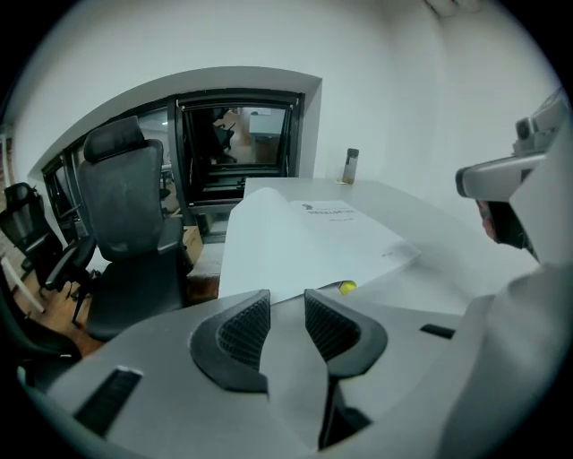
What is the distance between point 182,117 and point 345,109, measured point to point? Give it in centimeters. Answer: It's about 108.7cm.
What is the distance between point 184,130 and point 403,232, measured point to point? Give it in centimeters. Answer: It's about 134.5cm.
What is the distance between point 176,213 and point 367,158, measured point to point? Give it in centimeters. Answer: It's about 178.0cm.
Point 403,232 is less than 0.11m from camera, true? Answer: No
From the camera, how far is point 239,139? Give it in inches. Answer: It's 50.8in away.
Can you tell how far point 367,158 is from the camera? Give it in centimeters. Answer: I'd say 83.2cm.
